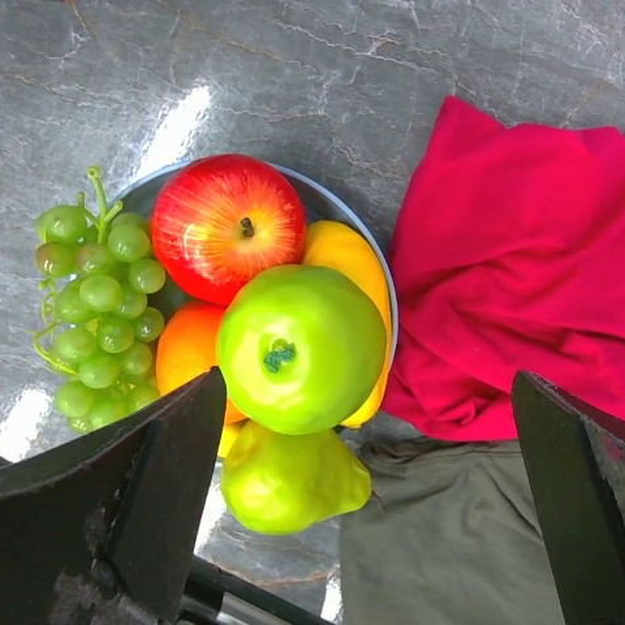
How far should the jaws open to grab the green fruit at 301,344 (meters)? It measures about 0.070 m.
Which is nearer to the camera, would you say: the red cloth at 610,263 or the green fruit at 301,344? That's the green fruit.
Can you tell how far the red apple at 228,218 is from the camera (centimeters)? Looks like 24.4 cm.
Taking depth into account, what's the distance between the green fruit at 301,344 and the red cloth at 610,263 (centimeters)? approx 20.6 cm
